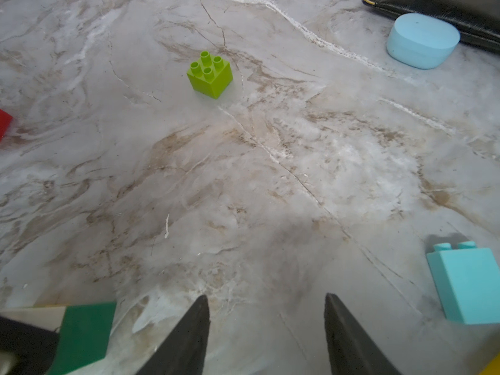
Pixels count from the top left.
Question: What planar move lines the claw up with the lime brick @ (208,73), no forward motion?
Answer: Left by 0.058 m, up by 0.088 m.

Question: How far ahead along the tool axis is the lime brick @ (208,73) from the TCP?
Answer: Roughly 0.159 m.

Question: What distance along the pointing axis separates the jaws from the light blue brick @ (477,301)?
Answer: Roughly 0.021 m.

Question: You're trying to reach the light blue brick @ (477,301). Move left or right?
Answer: Right.

